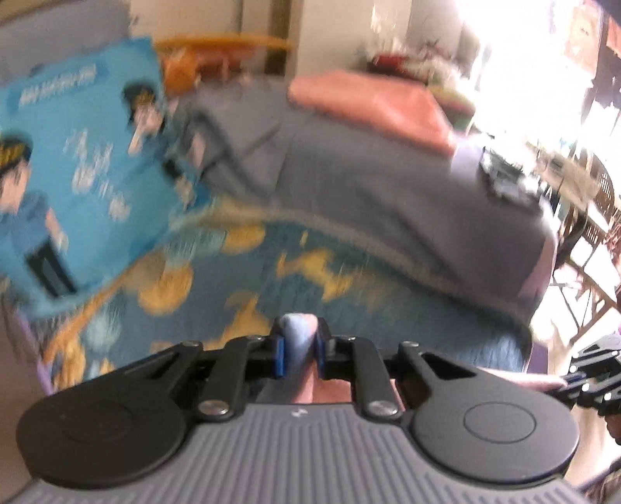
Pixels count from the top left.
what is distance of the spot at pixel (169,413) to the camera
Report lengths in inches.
2.0 in

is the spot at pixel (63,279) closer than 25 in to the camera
yep

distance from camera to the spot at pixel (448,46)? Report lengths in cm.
76.9 cm

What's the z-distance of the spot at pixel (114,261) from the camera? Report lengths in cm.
36.3 cm

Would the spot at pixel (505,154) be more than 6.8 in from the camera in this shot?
yep

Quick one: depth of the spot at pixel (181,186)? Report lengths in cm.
47.1 cm

